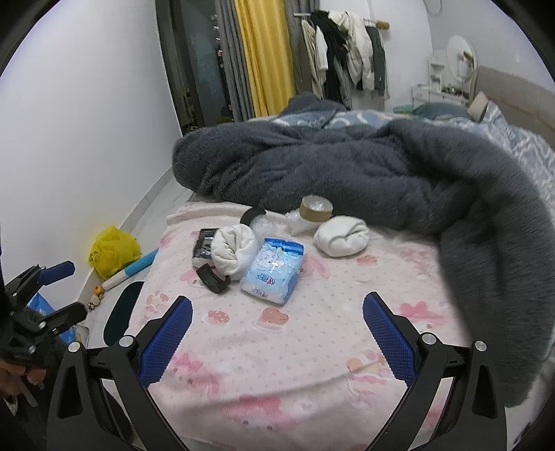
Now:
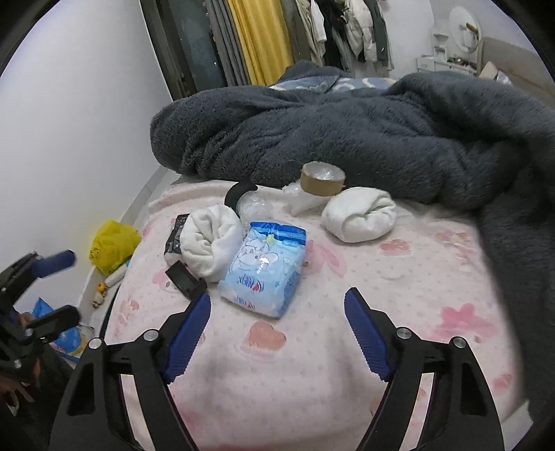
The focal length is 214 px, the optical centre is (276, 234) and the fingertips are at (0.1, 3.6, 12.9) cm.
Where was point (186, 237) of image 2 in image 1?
[217, 245]
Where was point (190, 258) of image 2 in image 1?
[219, 261]
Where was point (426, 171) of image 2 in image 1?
[395, 205]
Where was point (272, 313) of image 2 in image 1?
[279, 300]
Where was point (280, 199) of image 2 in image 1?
[283, 222]
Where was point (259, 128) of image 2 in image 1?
[268, 163]
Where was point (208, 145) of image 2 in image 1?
[225, 173]
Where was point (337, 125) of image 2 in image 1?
[330, 166]
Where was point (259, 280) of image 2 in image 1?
[272, 277]
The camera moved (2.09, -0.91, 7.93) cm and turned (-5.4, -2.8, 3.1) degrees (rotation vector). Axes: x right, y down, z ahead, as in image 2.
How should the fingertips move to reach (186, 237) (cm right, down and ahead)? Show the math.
Same point in image 1: (217, 245)
Lens distortion: too large to triangulate
Depth by eye: about 18.1 cm
Right of the camera: about -8.1 cm
Down from the camera: about 0.3 cm
Offset = (right, down, depth) - fingertips = (-8.1, 0.3, 18.1) - (0.1, 3.6, 12.9) = (-8.2, -3.3, 5.2) cm
Would the fingertips close on that exact spot? no
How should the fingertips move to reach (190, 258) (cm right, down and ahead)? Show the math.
Same point in image 1: (219, 261)
Lens distortion: too large to triangulate
Depth by eye: about 17.6 cm
Right of the camera: about -7.5 cm
Down from the camera: about 2.2 cm
Offset = (right, down, depth) - fingertips = (-7.5, 2.2, 17.6) - (0.1, 3.6, 12.9) = (-7.6, -1.4, 4.7) cm
Would the fingertips close on that exact spot? no
